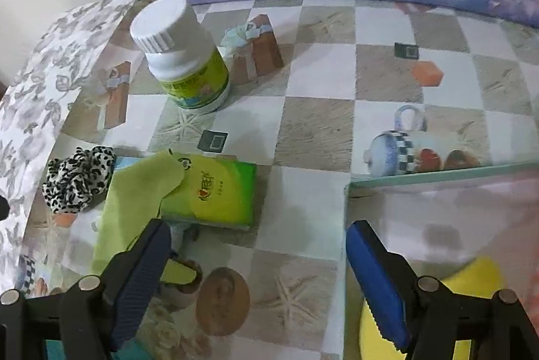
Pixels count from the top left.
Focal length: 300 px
[request] A laser rangefinder at the camera fires one pulse that strikes both the white bottle near (x=183, y=57) and the yellow sponge. Does the reflection off the white bottle near (x=183, y=57) come back earlier?
[reply] no
[request] For which would a laser rangefinder at the camera measure a longer light flight time: the white bottle near (x=183, y=57) or the yellow sponge?
[reply] the white bottle
[request] To stack the yellow sponge on top of the white bottle near (x=183, y=57), which way across the picture must the yellow sponge be moved, right or left?
[reply] left
[request] Which direction, right or left as seen by the camera, moves the white bottle near (x=183, y=57) horizontally farther from the yellow sponge?
[reply] left
